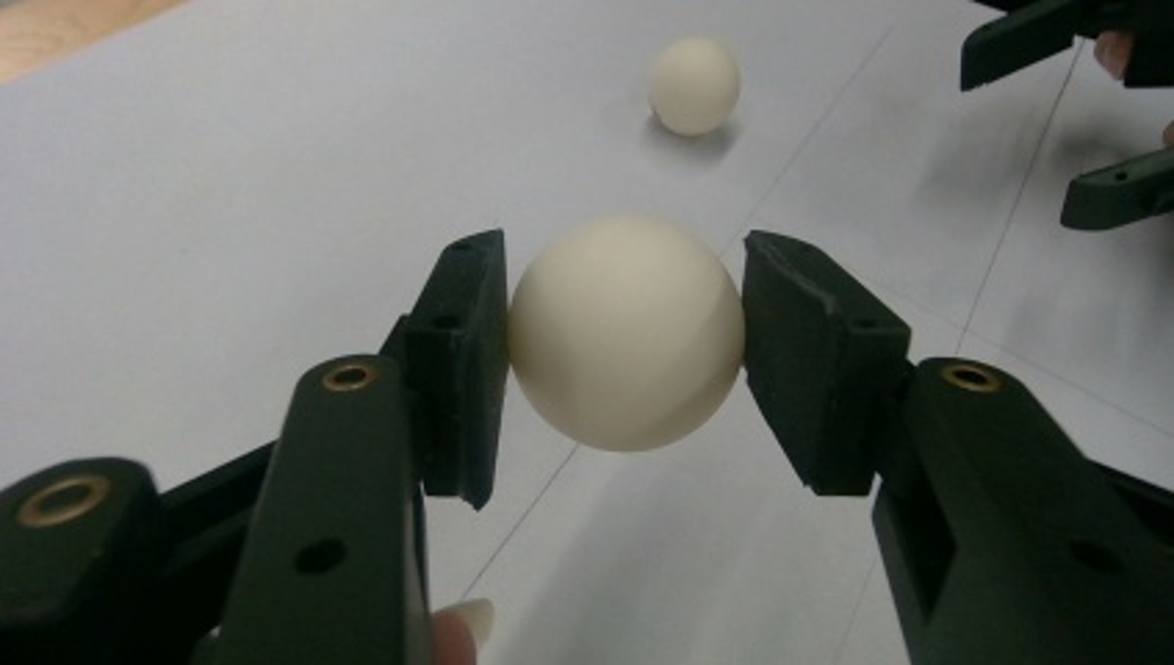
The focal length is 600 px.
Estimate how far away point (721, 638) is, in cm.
16.2
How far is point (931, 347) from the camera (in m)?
0.220
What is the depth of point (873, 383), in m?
0.081
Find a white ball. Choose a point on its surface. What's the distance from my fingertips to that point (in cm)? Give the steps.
Where the fingertips would meet: at (613, 306), depth ≈ 10.8 cm
White ball: at (696, 67), depth ≈ 24.5 cm
Forward = object depth - fingertip depth = 24.5 - 10.8 = 13.7 cm
Right of the fingertips ≈ 4.0 cm
Down from the fingertips ≈ -10.4 cm
Total distance = sqrt(forward^2 + right^2 + down^2) = sqrt(13.7^2 + 4.0^2 + (-10.4)^2) = 17.7 cm
